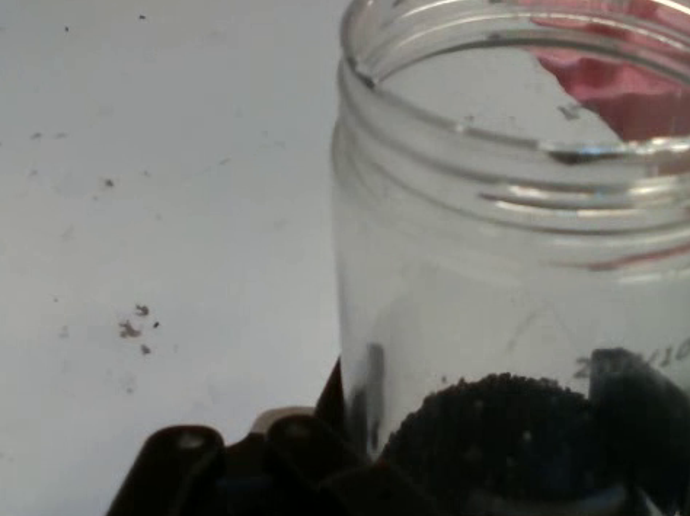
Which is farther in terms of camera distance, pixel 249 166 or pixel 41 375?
pixel 249 166

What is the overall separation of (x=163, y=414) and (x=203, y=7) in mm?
303

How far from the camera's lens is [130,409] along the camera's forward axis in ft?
0.98

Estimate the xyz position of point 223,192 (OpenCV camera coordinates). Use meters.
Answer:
(-0.054, -0.029, 0.388)

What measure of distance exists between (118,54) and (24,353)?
21.8 centimetres

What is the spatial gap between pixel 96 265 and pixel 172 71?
15.3 cm

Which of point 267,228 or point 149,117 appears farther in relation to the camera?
point 149,117

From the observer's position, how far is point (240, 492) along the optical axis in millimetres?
135

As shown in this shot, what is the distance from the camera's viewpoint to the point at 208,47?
48.5 centimetres

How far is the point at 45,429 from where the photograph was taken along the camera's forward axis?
0.956ft

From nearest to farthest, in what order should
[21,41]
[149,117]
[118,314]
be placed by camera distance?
[118,314] < [149,117] < [21,41]

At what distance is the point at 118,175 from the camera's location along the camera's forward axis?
1.300 ft

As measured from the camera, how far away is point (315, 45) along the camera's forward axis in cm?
48.7

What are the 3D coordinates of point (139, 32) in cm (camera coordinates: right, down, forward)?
(-11.7, -12.9, 49.7)

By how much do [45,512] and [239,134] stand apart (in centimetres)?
20.9

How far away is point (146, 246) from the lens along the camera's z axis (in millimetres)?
360

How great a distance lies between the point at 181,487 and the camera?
0.411 ft

